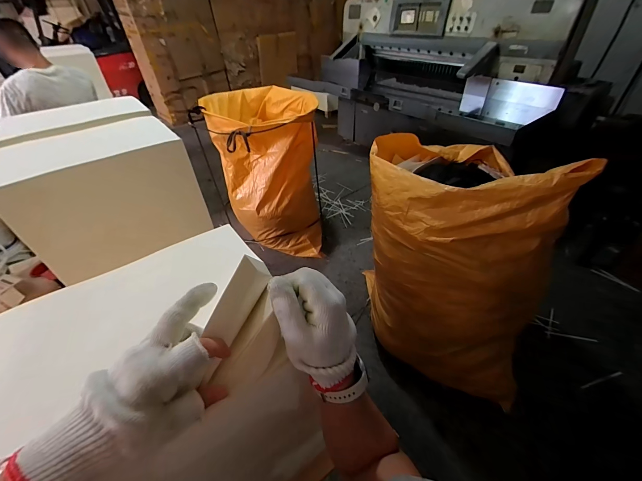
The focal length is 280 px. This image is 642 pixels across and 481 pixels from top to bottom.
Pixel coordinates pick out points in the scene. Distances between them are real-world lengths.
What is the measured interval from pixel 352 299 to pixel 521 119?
6.456ft

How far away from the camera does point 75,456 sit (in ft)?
0.643

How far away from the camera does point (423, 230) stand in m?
1.055

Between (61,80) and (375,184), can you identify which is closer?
(375,184)

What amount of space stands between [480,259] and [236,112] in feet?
6.237

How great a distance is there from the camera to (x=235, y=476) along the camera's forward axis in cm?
43.3

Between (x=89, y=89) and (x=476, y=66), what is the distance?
2.711 m

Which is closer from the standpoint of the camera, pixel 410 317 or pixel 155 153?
pixel 155 153

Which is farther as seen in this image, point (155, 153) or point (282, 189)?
point (282, 189)

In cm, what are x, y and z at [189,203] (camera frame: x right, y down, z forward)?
(-33.1, -9.4, 71.2)

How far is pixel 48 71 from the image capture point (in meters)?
1.575

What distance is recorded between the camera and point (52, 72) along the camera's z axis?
1.586 meters

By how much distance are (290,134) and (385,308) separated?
1.136 meters

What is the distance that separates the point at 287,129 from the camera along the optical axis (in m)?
1.691

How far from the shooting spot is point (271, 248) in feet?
6.900

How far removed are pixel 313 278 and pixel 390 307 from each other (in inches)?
46.89

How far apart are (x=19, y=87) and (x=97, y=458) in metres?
2.192

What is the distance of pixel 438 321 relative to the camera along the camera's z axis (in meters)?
1.323

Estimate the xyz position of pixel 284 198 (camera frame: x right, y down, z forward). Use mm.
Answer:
(-236, -270, 1836)

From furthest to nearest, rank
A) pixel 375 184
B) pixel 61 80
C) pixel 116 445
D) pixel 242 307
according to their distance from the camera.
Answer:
pixel 61 80, pixel 375 184, pixel 242 307, pixel 116 445

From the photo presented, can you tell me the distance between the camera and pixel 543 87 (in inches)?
83.63

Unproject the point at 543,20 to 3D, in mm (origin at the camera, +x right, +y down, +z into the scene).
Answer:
(1568, -1552, 1997)

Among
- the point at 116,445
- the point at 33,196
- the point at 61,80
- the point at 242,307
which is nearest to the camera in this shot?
the point at 116,445
